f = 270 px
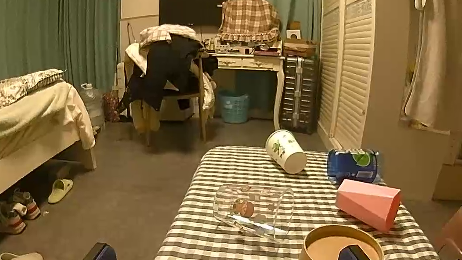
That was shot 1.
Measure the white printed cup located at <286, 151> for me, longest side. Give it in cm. Approximately 10.4 centimeters.
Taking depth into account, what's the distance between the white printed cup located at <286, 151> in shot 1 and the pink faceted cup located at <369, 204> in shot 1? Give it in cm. Approximately 21.4 centimeters.
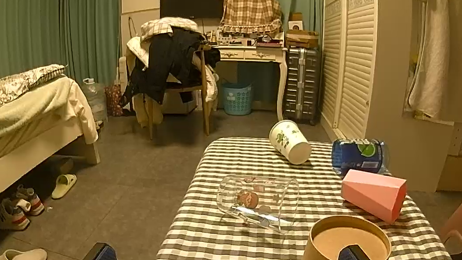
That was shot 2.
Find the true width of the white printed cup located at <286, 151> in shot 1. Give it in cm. Approximately 6.2 centimeters.
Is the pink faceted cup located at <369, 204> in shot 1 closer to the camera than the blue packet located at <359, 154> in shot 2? Yes.
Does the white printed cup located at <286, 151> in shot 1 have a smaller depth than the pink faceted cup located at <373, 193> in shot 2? No.
